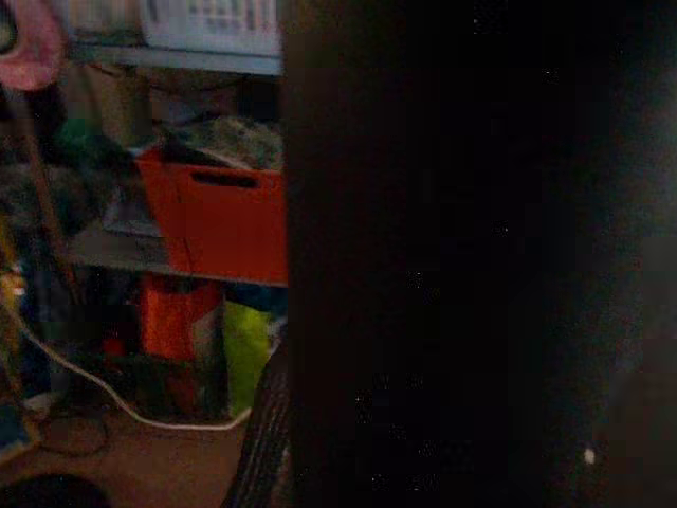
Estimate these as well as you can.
Input: How much farther from the camera is the spot at x=191, y=242 than the dark shaft located at x=443, y=266 (inches)?
Output: 25.0
Input: Distance of the spot at x=79, y=413 relative to the spot at x=420, y=282 (inches)?
Output: 45.1
Input: I want to know how far the spot at x=169, y=51 is from the camera. Report lengths in inches.
Output: 22.0
Input: How far is the spot at x=79, y=413 from where the picture was taken (inches)?
Output: 37.8
Input: What is the true 3D distance from the spot at x=169, y=51 to the dark shaft located at x=443, y=266 (inches)?
Output: 24.4
Input: Need depth of the spot at x=91, y=437 from the camera. Report lengths in inches.
Output: 36.0
Input: Which is closest to the camera between the spot at x=83, y=218 and the spot at x=308, y=74?
Output: spot at x=308, y=74
Input: Estimate the camera's range to the spot at x=420, y=282. Report lengths in inches.
Output: 1.8
